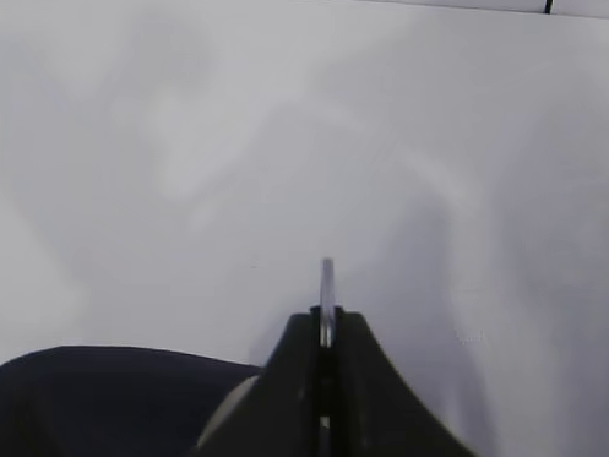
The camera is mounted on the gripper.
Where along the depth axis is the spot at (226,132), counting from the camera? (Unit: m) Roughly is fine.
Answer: The camera is 0.39 metres from the spot at (226,132).
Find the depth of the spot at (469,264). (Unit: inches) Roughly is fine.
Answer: 13 inches from the camera.
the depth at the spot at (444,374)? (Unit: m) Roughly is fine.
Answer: Depth: 0.31 metres.
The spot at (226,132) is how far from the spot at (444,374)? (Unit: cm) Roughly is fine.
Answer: Roughly 20 centimetres.
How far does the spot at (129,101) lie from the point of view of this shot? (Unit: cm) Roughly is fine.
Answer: The camera is 42 centimetres from the spot at (129,101).
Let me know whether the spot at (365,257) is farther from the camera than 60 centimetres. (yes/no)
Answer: no
